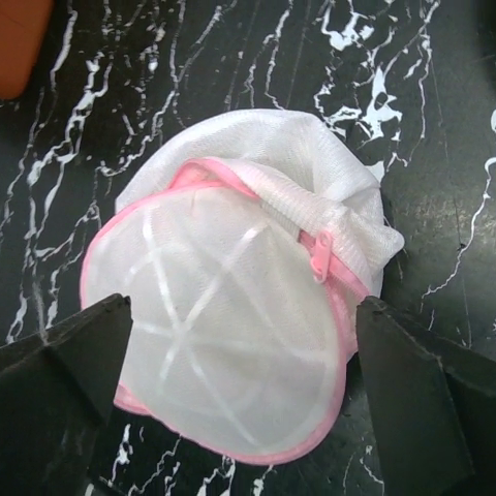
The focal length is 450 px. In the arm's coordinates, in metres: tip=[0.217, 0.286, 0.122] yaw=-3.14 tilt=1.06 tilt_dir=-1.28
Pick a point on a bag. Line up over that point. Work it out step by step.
Bag: pixel (246, 245)
Where the gripper would land: (299, 305)
Error right in the image ≈ -0.022 m
Error up in the image ≈ 0.027 m
Image right, in the arm's axes = (cos(yaw), sin(yaw)) = (cos(-3.14), sin(-3.14)) = (-1.000, -0.002)
Image up, in the arm's axes = (-sin(yaw), cos(yaw)) = (0.002, -1.000)
Move = error right × image right + error up × image up = -0.022 × (-1.000, -0.002) + 0.027 × (0.002, -1.000) = (0.022, -0.027) m
Goal = tip + move = (0.217, 0.286) + (0.022, -0.027) = (0.239, 0.259) m
Distance to move = √(0.022² + (-0.027)²) = 0.035 m
Lined up already (within 0.02 m)? 0.035 ≥ 0.02, so no
